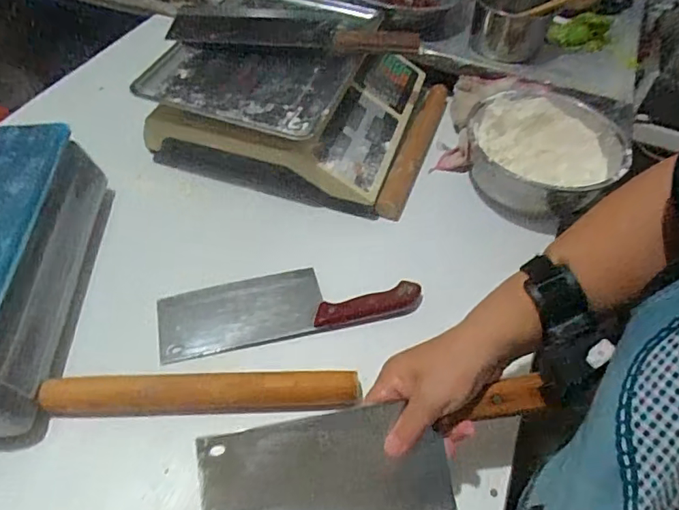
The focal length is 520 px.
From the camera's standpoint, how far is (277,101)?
0.66m

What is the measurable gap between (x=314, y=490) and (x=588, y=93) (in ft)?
2.31

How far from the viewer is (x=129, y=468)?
0.46 m

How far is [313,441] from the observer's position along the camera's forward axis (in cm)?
40.2

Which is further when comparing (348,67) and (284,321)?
(348,67)

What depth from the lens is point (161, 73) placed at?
0.67 meters

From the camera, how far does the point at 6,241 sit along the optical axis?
478 mm

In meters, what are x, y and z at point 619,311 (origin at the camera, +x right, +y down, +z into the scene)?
(0.205, 0.041, 0.380)

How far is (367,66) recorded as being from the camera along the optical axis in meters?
0.75

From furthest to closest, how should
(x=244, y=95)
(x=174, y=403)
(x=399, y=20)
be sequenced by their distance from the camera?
1. (x=399, y=20)
2. (x=244, y=95)
3. (x=174, y=403)

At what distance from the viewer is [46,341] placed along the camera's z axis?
49.1cm

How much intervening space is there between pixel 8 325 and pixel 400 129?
53.7cm

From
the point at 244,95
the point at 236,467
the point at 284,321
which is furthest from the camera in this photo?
the point at 244,95

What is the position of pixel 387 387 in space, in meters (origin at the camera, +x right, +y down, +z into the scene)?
(0.037, 0.103, 0.404)

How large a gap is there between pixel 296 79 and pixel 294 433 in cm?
46.3

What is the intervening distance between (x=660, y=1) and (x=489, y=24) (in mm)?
1144

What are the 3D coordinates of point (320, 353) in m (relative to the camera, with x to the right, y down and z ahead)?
(-0.021, 0.108, 0.568)

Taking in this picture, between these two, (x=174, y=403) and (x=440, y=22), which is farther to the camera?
(x=440, y=22)

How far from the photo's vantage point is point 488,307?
1.334ft

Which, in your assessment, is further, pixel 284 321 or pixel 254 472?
pixel 284 321

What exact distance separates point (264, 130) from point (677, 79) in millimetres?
1338

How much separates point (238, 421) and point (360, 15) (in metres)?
0.62

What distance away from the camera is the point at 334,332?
1.839ft
